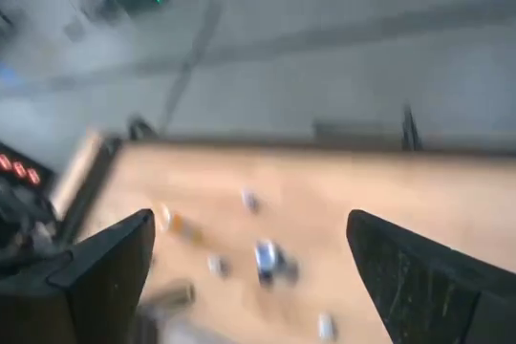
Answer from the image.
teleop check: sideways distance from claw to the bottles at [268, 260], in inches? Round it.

2 to the right

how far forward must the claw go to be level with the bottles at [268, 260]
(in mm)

309

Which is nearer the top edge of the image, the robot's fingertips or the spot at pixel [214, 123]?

the spot at pixel [214, 123]

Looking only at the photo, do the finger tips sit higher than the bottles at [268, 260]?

yes

